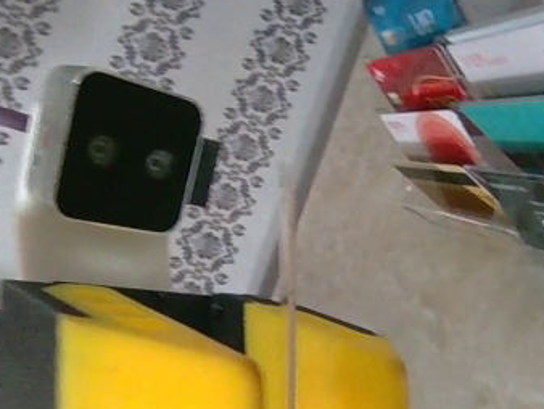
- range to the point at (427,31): 0.35 m.
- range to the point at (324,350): 0.15 m.
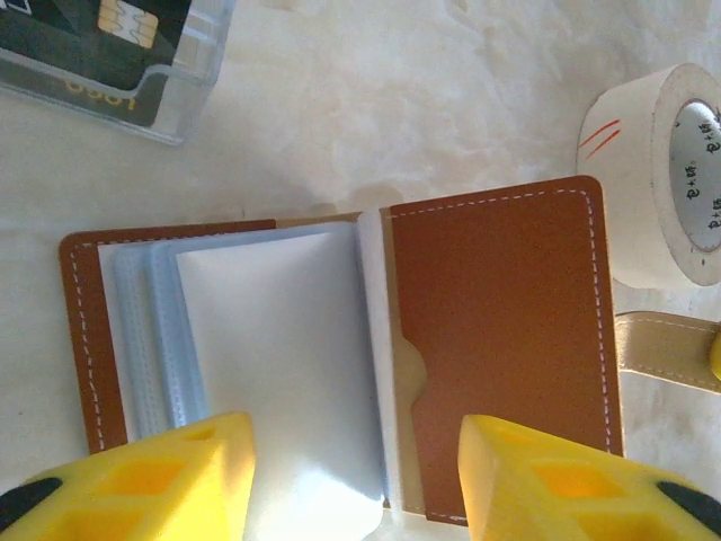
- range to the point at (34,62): 0.10 m.
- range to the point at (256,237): 0.12 m.
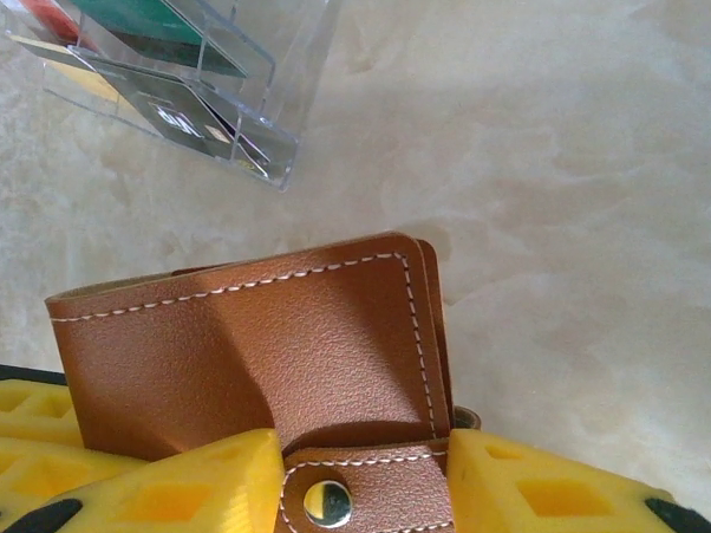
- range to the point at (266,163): 0.20 m.
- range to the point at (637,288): 0.12 m.
